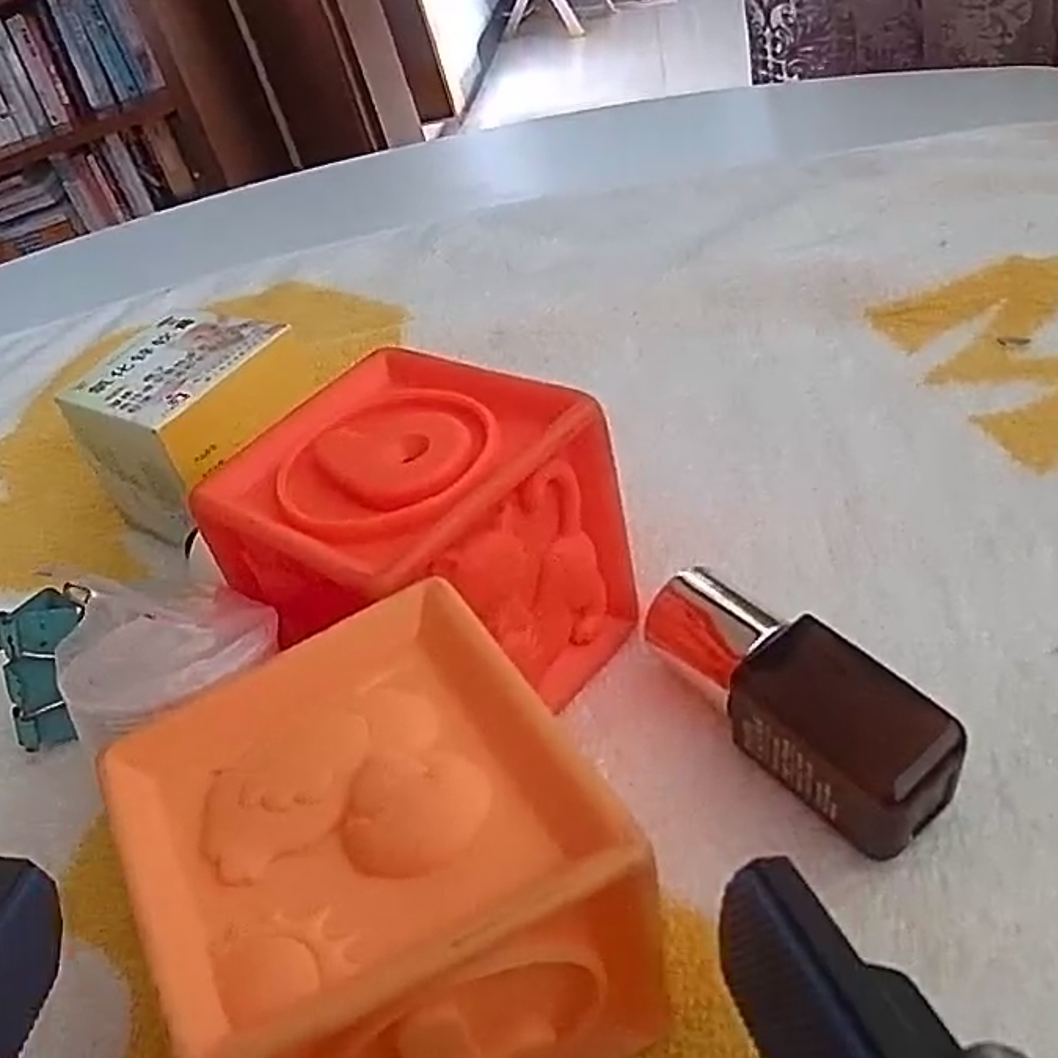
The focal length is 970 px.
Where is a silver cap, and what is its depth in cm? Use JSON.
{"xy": [708, 628], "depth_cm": 15.6}
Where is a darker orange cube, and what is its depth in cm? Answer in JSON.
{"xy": [419, 498], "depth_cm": 14.9}
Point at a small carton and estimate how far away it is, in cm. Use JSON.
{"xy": [168, 415], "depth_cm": 20.6}
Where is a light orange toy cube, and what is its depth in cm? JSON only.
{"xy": [386, 876], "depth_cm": 10.3}
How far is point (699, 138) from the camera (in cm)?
35.8
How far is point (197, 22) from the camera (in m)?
1.17
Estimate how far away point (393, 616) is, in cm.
12.8
